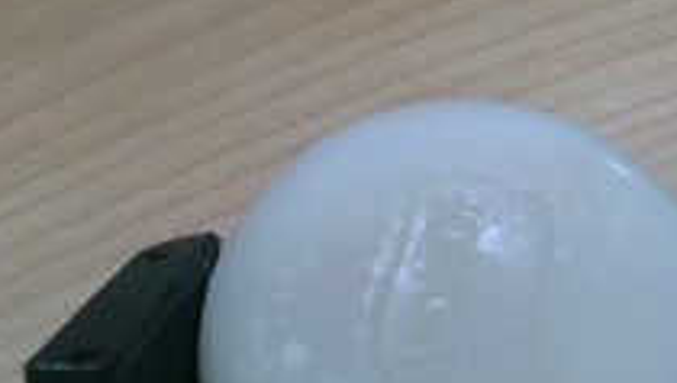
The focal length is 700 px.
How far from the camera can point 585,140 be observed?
83 mm

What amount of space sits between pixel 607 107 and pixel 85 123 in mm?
102

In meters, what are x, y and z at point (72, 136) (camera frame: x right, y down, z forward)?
(-0.051, -0.010, 0.141)

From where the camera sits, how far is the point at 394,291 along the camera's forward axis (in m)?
0.074

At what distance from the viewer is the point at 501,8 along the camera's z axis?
0.494 feet

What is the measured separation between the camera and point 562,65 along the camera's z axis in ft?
0.464

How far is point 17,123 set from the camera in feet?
0.470

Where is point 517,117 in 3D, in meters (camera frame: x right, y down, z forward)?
(0.022, -0.009, 0.085)

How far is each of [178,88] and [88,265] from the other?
0.133 ft

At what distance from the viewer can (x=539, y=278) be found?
0.241 ft

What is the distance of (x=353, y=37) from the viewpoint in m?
0.149

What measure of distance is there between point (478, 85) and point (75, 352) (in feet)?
0.319

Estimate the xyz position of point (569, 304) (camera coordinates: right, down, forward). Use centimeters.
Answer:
(2.5, 1.2, 7.2)

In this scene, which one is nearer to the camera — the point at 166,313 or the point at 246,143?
the point at 166,313

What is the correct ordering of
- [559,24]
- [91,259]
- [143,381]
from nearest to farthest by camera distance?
[143,381] < [91,259] < [559,24]

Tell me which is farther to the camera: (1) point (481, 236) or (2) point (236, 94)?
(2) point (236, 94)

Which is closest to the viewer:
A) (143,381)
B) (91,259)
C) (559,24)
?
(143,381)

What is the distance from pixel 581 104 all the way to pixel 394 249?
77 millimetres

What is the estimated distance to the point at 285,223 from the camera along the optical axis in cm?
8.0

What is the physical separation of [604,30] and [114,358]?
0.397 ft

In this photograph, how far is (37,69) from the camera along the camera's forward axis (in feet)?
0.493

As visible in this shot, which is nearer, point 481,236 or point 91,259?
point 481,236

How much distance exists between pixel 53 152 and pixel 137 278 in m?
0.066
